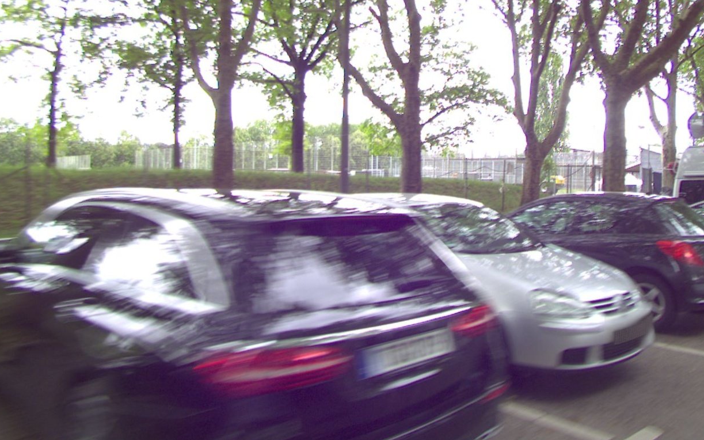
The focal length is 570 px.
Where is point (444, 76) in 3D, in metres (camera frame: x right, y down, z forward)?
(5.64, -8.35, 34.01)

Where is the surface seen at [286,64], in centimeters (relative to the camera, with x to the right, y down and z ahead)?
(-363, -839, 3164)

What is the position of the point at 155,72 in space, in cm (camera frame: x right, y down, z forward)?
(-804, -582, 2336)

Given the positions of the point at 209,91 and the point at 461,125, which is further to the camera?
the point at 461,125

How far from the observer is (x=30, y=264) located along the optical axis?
3.79m

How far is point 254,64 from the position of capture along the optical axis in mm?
32158

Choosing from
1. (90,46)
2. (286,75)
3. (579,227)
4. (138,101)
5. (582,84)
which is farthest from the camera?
(582,84)

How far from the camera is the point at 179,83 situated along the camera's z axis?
22654 mm

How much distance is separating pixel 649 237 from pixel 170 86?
2067cm

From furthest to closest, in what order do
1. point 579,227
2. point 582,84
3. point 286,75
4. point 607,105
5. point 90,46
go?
point 582,84 → point 286,75 → point 90,46 → point 607,105 → point 579,227

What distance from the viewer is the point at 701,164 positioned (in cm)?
1466

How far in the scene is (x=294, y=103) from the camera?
30285 mm

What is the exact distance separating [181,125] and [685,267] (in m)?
21.1

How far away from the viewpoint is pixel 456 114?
125 feet

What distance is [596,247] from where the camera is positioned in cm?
651

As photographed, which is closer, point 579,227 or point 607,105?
point 579,227

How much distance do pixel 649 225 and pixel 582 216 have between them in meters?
0.83

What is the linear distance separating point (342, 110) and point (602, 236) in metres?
11.5

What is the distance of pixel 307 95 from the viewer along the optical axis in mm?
30954

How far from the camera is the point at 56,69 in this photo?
73.9 ft

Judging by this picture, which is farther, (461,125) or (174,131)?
(461,125)

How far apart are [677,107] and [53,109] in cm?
3166

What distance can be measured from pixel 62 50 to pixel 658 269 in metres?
26.4
